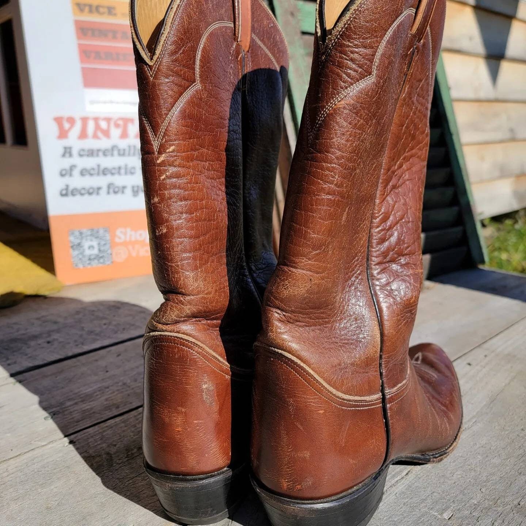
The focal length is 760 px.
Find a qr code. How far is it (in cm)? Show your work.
Pixel: (90, 247)
Endpoints: (69, 246), (111, 248)
Size in pixels = √((111 − 69)² + (248 − 246)²) = 42 px
True size ≈ 6.0 cm
Distance = focal length × true size / size in pixels = 760 × 6.0 / 42 = 108.6 cm
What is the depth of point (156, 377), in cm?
53.2
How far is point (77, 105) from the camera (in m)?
1.059
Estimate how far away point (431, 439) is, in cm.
58.2
